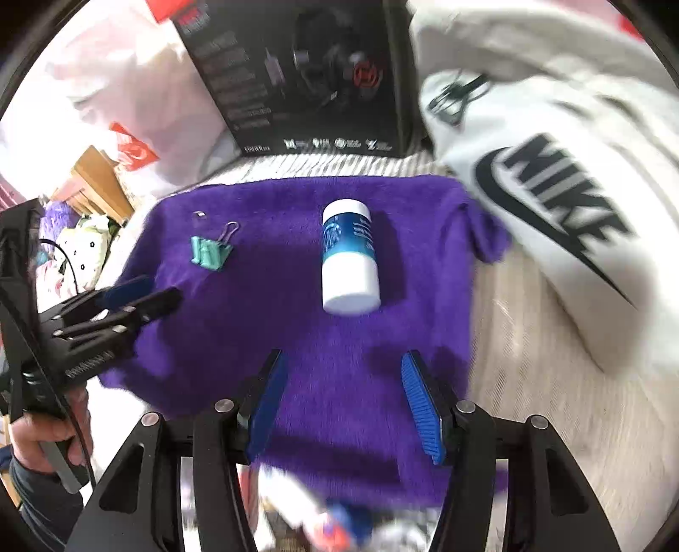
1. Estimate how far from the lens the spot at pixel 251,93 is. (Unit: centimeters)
20.6 cm
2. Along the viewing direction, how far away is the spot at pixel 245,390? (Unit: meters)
0.080 m
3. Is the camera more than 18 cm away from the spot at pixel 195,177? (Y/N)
Y
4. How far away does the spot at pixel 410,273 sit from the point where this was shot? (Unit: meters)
0.183 m
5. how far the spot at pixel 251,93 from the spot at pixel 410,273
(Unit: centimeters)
24.5 cm
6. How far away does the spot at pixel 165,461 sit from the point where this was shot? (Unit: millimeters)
50 mm
